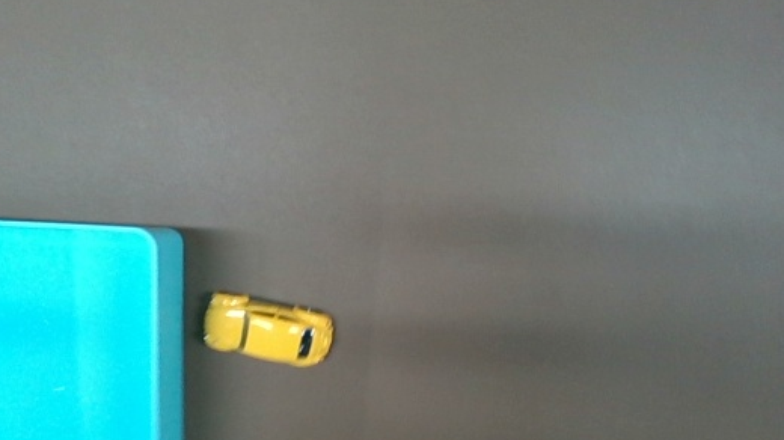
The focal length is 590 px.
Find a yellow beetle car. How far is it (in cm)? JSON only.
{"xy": [255, 327], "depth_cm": 46.8}
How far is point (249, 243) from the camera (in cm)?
49.0
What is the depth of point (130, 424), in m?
0.52
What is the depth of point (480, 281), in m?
0.49
